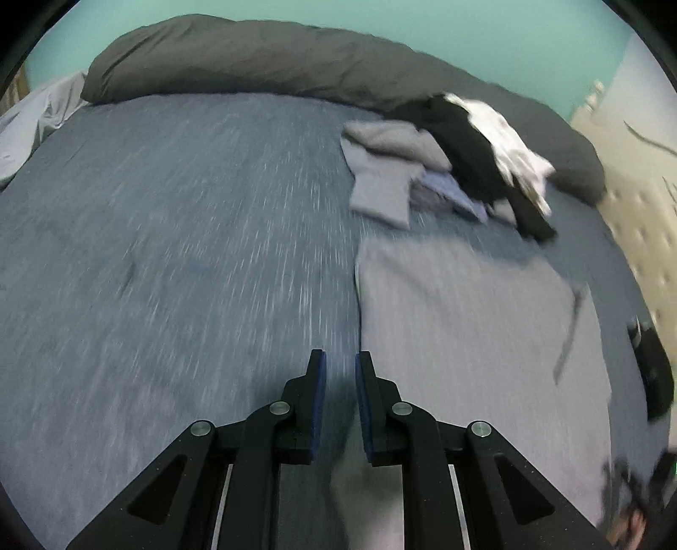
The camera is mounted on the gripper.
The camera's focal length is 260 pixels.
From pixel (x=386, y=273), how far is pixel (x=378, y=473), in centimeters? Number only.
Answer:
18
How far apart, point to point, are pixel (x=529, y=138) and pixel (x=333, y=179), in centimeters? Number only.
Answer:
67
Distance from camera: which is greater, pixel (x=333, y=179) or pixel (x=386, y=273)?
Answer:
pixel (x=333, y=179)
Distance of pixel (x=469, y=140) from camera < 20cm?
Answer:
No
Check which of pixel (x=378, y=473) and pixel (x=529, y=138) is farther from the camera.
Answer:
pixel (x=529, y=138)
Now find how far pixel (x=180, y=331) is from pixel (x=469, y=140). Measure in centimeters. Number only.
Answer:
47
